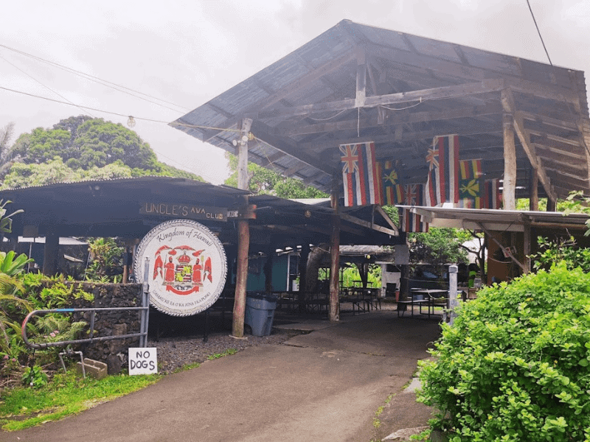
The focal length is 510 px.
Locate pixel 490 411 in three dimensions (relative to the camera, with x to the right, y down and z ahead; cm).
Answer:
(130, 127, 343)

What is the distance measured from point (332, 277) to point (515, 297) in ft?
32.4

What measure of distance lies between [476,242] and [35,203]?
68.9 ft

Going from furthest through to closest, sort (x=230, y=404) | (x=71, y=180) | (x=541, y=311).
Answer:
(x=71, y=180)
(x=230, y=404)
(x=541, y=311)

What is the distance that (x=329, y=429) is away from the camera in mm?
5572

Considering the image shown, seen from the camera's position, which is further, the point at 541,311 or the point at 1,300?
the point at 1,300

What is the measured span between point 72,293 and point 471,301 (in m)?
6.25

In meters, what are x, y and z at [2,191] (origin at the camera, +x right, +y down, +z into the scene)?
(-5.88, -0.60, 10.16)

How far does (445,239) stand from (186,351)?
20.5 meters

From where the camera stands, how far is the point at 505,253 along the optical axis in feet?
23.3

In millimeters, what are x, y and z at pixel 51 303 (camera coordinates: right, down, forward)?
(-3852, 1303, 8019)

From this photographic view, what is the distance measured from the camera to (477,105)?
37.1 ft

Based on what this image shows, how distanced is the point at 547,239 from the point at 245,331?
6.50 metres

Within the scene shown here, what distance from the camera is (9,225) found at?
36.5 ft

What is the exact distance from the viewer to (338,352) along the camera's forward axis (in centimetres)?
969

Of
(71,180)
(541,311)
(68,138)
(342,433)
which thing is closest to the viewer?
(541,311)

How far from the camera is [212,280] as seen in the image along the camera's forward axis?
9.87 metres

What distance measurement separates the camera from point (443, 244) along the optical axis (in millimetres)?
26926

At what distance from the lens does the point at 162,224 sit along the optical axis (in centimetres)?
938

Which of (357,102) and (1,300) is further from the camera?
(357,102)

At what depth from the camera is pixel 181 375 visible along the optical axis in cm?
799

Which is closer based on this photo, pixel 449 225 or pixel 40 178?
pixel 449 225

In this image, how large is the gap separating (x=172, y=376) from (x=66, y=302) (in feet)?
6.77
